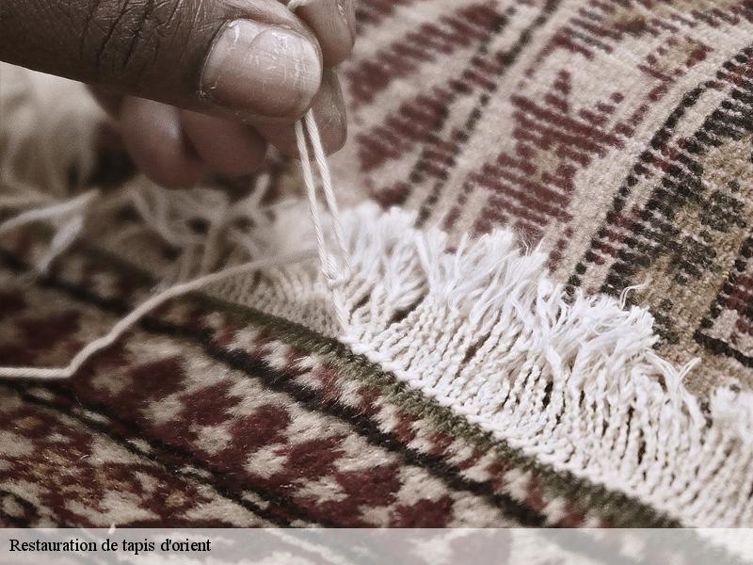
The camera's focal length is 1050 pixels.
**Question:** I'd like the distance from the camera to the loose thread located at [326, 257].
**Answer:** Approximately 13.3 centimeters.

